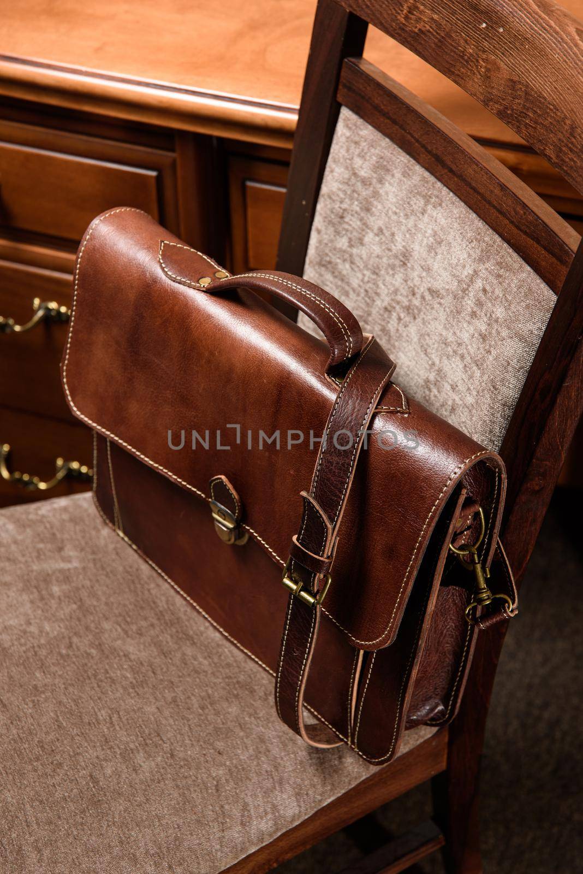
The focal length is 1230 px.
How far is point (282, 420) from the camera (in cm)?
73.2
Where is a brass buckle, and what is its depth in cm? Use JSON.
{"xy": [478, 574], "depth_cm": 70.3}
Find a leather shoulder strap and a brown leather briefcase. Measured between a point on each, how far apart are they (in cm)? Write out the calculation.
Leather shoulder strap: at (323, 533), depth ≈ 69.3 cm
Brown leather briefcase: at (285, 483), depth ≈ 74.0 cm
Difference in the image plane ≈ 3.5 cm
Depth difference = 74.0 − 69.3 = 4.7 cm
Distance = √(difference in the image plane² + depth difference²) = √(3.5² + 4.7²) = 5.9 cm
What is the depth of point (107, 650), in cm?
84.5
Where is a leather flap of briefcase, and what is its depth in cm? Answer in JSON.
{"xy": [254, 414], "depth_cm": 74.6}
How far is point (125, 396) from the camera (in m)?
0.827
